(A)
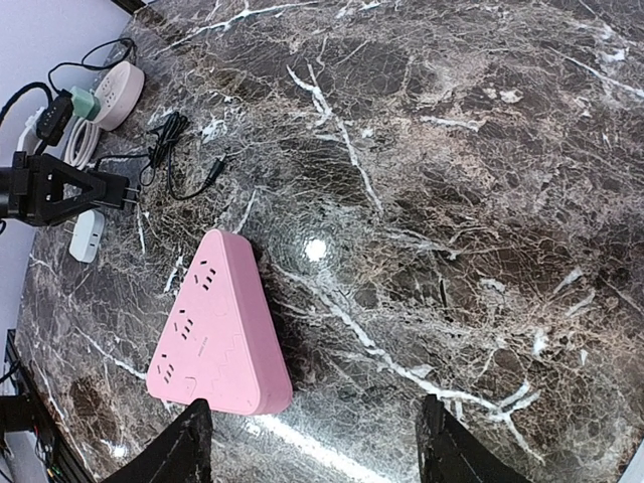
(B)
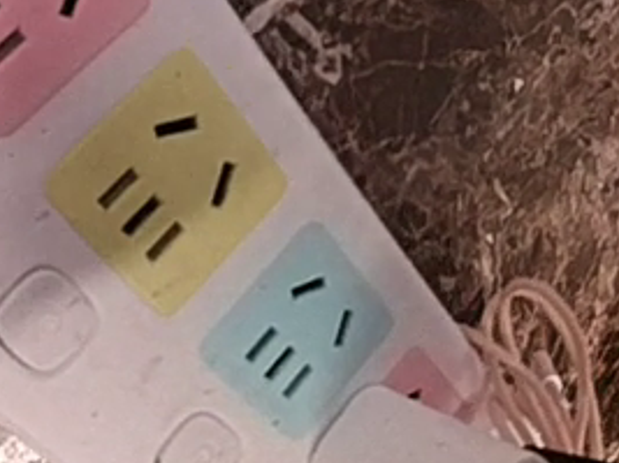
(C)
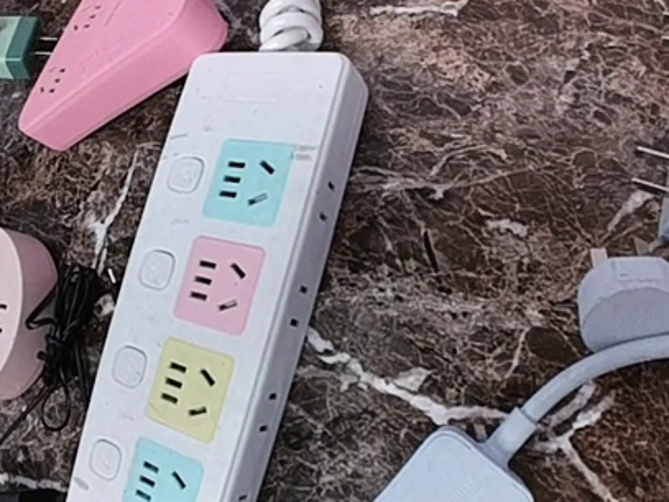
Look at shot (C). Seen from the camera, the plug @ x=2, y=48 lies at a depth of 0.31 m.
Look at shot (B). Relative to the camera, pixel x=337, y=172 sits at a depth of 0.15 m.
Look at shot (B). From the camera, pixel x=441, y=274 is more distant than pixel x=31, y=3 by 0.10 m.
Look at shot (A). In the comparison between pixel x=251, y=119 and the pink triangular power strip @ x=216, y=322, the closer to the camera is the pink triangular power strip @ x=216, y=322.
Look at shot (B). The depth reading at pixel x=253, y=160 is 0.14 m.
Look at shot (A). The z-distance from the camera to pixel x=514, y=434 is 0.16 m.
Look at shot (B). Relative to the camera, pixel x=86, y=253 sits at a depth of 0.13 m.
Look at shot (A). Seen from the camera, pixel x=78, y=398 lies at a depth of 0.34 m.
